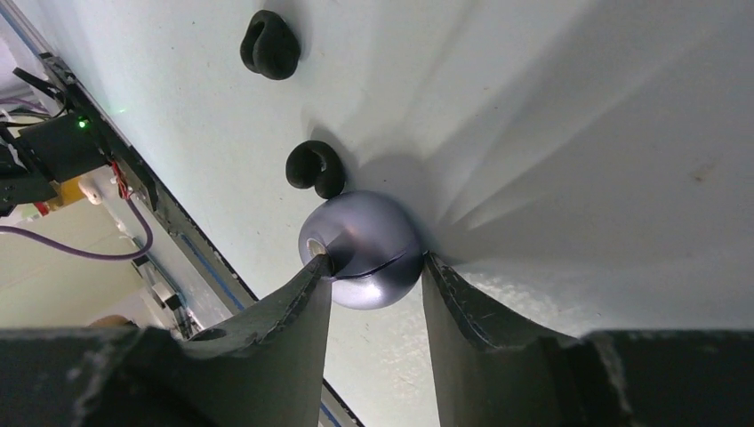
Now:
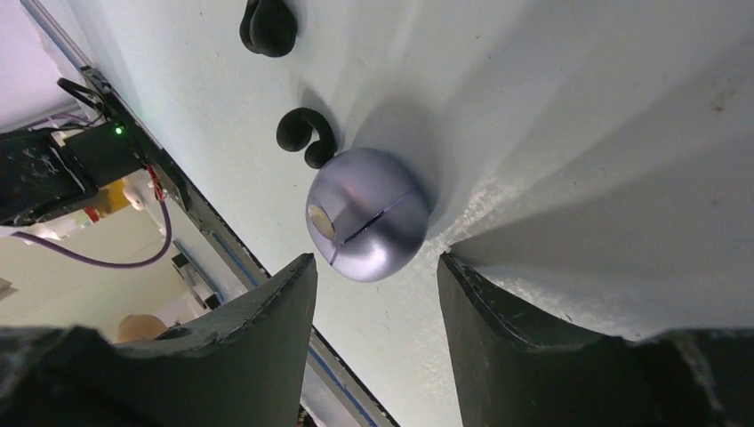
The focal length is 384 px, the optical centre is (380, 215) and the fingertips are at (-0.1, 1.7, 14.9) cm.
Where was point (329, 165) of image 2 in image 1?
[334, 204]
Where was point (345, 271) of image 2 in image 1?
[341, 299]
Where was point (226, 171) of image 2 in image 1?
[204, 176]
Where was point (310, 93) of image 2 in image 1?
[309, 116]
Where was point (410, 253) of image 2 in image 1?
[406, 288]
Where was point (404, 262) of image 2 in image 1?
[400, 296]
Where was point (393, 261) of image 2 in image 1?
[390, 295]
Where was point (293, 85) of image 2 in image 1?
[291, 106]
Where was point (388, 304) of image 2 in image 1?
[369, 318]
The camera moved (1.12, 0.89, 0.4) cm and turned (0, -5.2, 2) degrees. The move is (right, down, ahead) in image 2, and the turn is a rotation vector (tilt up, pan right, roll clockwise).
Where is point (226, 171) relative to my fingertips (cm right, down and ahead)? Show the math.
In image 1: (204, 176)
Lens distortion: small
With the camera's turn undone = (204, 176) rotated by (0, 5.2, -2) degrees = (243, 183)
Shift in x = 243 - 226 = 17 px
Pixels from centre = 243 - 380 = -137 px
Depth = (focal length * move right - pixels from centre * move ahead) / shift = (384 * 1.12 - (-137) * 0.4) / 17 = (430.08 - (-54.8)) / 17 = 484.88 / 17 = 28.5 cm
Right of the camera = (x - centre x) * depth / focal length = (226 - 380) * 28.5 / 384 = -11.4 cm
Down from the camera = (y - centre y) * depth / focal length = (171 - 215) * 28.5 / 384 = -3.3 cm
From the fingertips = (right, down, depth) - fingertips = (-11.4, -3.3, 28.5) - (-0.1, 1.7, 14.9) = (-11.3, -5.0, 13.6) cm
Would the fingertips close on that exact spot? no
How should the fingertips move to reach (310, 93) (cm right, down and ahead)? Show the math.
In image 1: (309, 116)
Lens distortion: small
With the camera's turn undone = (309, 116) rotated by (0, 5.2, -2) degrees = (341, 119)
Shift in x = 341 - 310 = 31 px
Pixels from centre = 341 - 380 = -39 px
Depth = (focal length * move right - pixels from centre * move ahead) / shift = (384 * 1.12 - (-39) * 0.4) / 31 = (430.08 - (-15.6)) / 31 = 445.68 / 31 = 14.4 cm
Right of the camera = (x - centre x) * depth / focal length = (310 - 380) * 14.4 / 384 = -2.6 cm
Down from the camera = (y - centre y) * depth / focal length = (93 - 215) * 14.4 / 384 = -4.6 cm
From the fingertips = (right, down, depth) - fingertips = (-2.6, -4.6, 14.4) - (-0.1, 1.7, 14.9) = (-2.5, -6.3, -0.5) cm
Would the fingertips close on that exact spot? no
